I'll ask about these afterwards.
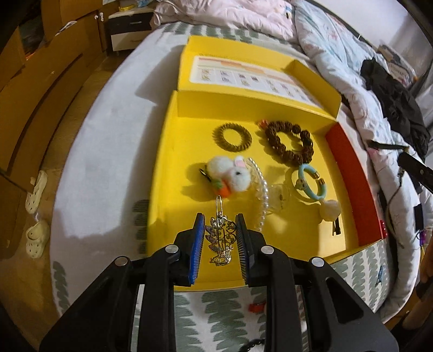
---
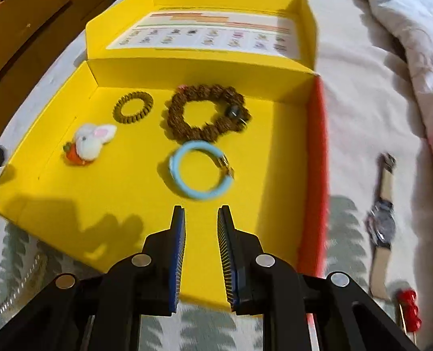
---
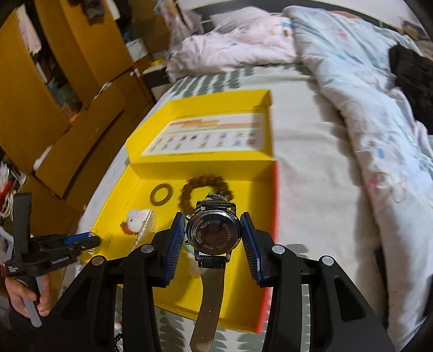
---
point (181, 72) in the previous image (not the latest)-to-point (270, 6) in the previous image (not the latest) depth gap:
101 mm
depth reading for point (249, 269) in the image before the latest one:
81 mm
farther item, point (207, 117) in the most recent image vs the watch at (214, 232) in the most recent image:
point (207, 117) in the most recent image
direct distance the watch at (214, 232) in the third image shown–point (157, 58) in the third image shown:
1934 mm
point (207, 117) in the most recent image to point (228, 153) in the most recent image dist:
196 mm
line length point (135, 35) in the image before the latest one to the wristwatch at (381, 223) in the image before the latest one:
426 mm
